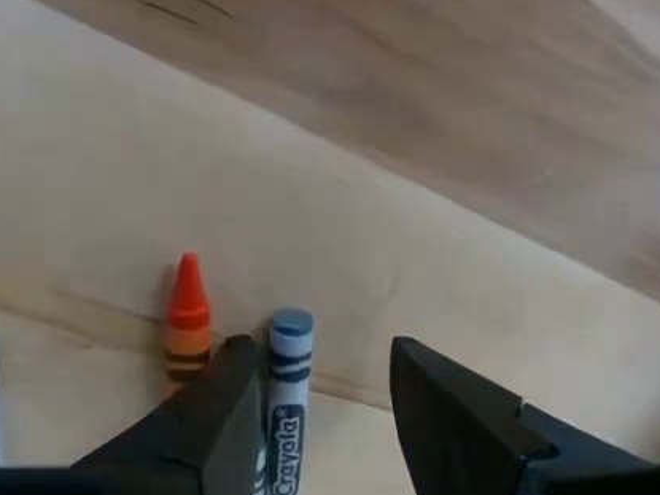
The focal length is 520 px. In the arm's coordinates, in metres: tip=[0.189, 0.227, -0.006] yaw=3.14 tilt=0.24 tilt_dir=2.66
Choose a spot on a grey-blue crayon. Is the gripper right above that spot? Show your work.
Grey-blue crayon: pixel (287, 389)
Where the gripper would land: (327, 342)
Offset right in the image ≈ -0.010 m
Offset up in the image ≈ -0.006 m
Image right, in the arm's axes = (cos(yaw), sin(yaw)) = (cos(3.14), sin(3.14)) = (-1.000, 0.002)
Image up, in the arm's axes = (-sin(yaw), cos(yaw)) = (-0.002, -1.000)
Move = offset right · image right + offset up · image up = -0.010 · (-1.000, 0.002) + (-0.006) · (-0.002, -1.000) = (0.010, 0.006) m
Target = tip + move = (0.189, 0.227) + (0.010, 0.006) = (0.199, 0.233) m
Distance to move = √(0.010² + 0.006²) = 0.012 m
Lined up (within 0.02 m)? 0.012 < 0.02, so yes
